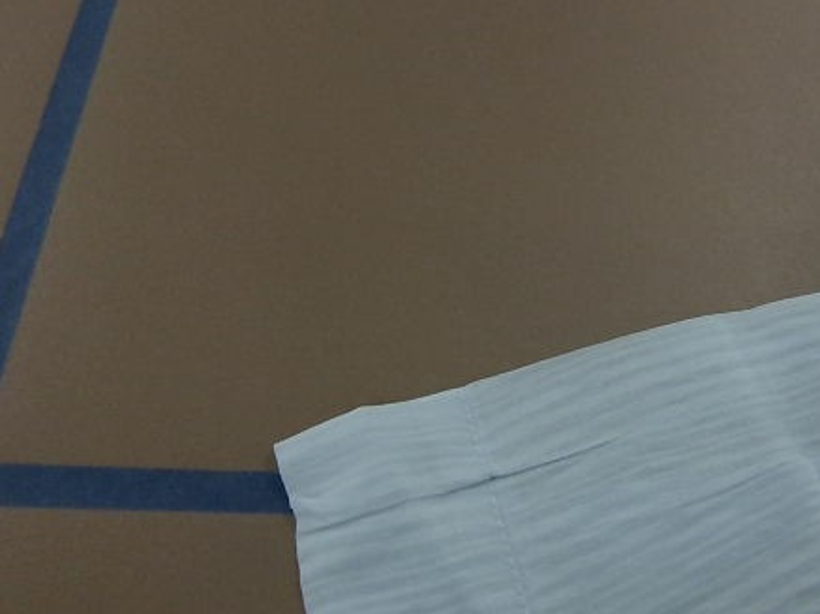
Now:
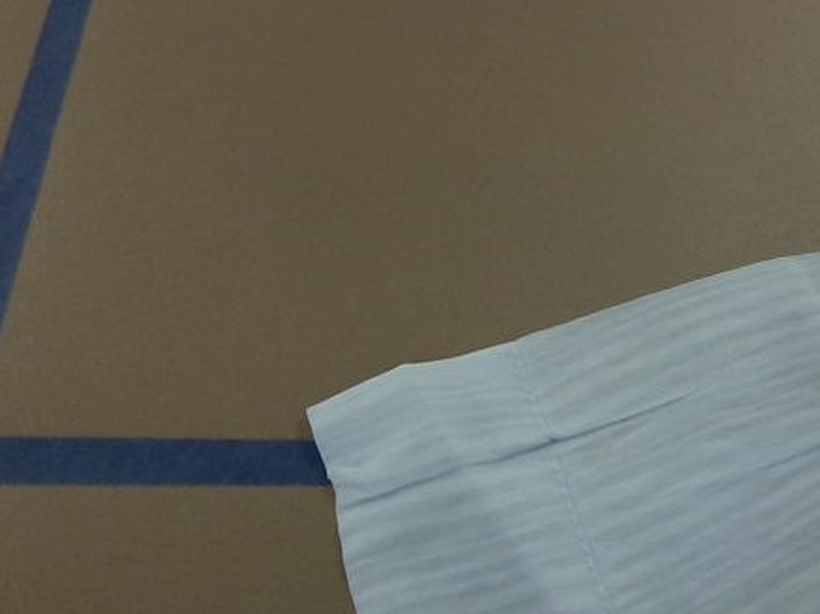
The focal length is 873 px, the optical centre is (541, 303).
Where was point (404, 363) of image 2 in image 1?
[362, 405]
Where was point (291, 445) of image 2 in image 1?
[259, 477]
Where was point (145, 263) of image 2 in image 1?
[134, 309]
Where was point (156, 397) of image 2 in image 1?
[140, 431]
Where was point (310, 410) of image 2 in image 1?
[277, 445]
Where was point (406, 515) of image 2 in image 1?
[357, 542]
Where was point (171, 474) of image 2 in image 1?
[151, 500]
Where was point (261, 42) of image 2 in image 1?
[246, 106]
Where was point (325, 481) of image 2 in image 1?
[287, 510]
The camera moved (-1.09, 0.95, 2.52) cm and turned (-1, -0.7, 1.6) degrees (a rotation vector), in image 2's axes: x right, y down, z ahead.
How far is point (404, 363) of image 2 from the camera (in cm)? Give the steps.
Match in image 1: (362, 405)
Lens distortion: small
Corrected for the turn = (362, 405) rotated by (1, 0.7, -1.6) degrees = (376, 394)
Parallax in y = 394 - 363 = 31 px
Pixels from centre = 394 - 303 = 91 px
Depth = (focal length * move down - pixels from centre * move ahead) / parallax = (873 * 0.95 - 91 * 2.52) / 31 = (829.35 - 229.32) / 31 = 600.03 / 31 = 19.4 cm
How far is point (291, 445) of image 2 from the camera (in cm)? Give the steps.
Match in image 1: (259, 477)
Lens distortion: small
Corrected for the turn = (259, 477) rotated by (1, 0.7, -1.6) degrees = (276, 468)
Parallax in y = 468 - 445 = 23 px
Pixels from centre = 468 - 303 = 165 px
Depth = (focal length * move down - pixels from centre * move ahead) / parallax = (873 * 0.95 - 165 * 2.52) / 23 = (829.35 - 415.8) / 23 = 413.55 / 23 = 18.0 cm
